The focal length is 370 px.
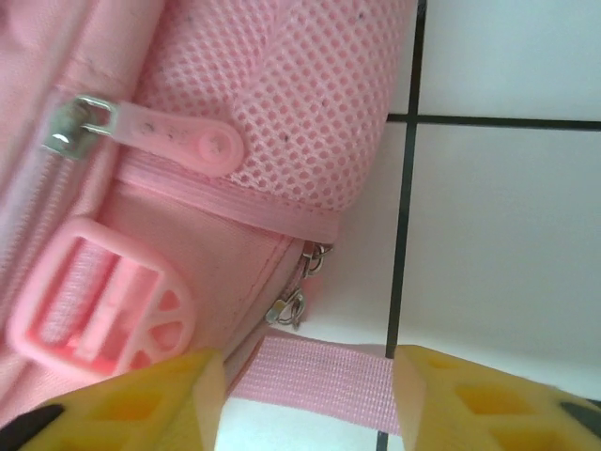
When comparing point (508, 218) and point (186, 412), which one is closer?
point (186, 412)

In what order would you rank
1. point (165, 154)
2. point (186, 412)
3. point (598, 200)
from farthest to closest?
point (598, 200), point (165, 154), point (186, 412)

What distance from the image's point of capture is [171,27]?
0.098 meters

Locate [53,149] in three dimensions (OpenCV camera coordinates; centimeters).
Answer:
(-5.6, -1.8, 8.4)

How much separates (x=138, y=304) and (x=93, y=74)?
0.182ft

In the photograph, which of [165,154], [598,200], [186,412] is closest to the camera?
[186,412]

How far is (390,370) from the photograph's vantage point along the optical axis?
13.9 centimetres

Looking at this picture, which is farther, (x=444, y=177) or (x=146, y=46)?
(x=444, y=177)

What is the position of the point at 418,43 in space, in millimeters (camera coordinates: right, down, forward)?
(49, -77, 152)

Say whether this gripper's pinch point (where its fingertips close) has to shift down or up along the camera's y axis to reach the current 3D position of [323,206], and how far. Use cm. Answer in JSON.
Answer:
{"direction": "up", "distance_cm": 4.1}

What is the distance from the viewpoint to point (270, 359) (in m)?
0.148

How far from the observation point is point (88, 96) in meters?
0.086

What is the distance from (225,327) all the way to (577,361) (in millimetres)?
123

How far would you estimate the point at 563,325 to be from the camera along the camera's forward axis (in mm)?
131

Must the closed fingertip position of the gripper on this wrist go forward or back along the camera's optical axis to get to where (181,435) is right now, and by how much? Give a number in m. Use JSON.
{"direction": "back", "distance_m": 0.028}

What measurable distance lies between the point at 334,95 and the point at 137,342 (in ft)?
0.255

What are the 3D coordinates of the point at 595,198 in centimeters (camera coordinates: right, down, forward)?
(10.7, -1.1, 13.3)

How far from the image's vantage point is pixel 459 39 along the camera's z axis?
14.9cm

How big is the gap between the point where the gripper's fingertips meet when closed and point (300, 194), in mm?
44

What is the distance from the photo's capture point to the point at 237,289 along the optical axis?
9.9cm

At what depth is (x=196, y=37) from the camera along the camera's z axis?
97 millimetres

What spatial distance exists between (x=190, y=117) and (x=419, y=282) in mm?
101

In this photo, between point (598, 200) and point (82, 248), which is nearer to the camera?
point (82, 248)

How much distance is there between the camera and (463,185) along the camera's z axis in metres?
0.143

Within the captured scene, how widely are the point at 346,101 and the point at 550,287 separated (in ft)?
0.334

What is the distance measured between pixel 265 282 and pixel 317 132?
0.043 metres

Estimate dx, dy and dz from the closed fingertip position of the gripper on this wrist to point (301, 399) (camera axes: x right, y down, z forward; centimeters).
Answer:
(-0.1, 3.2, 5.2)
